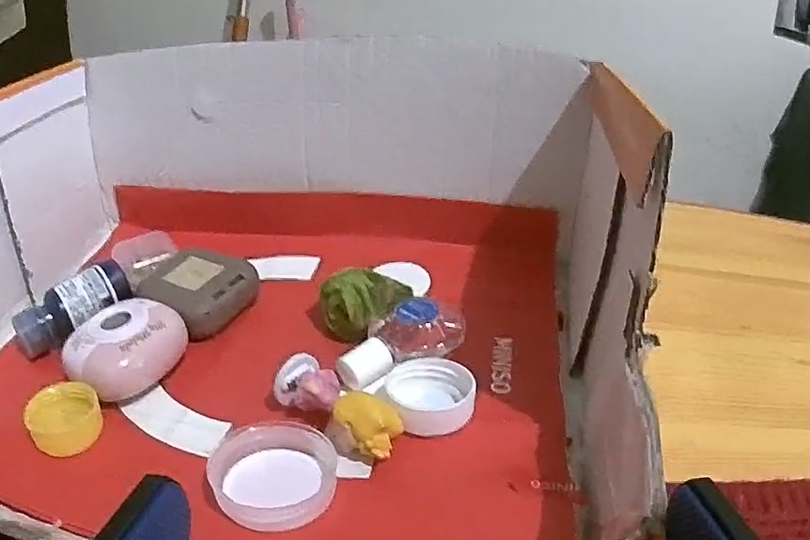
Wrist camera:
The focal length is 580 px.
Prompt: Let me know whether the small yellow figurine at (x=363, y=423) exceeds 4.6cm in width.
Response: No

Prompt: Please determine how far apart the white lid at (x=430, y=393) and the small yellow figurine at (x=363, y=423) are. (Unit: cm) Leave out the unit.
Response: 3.4

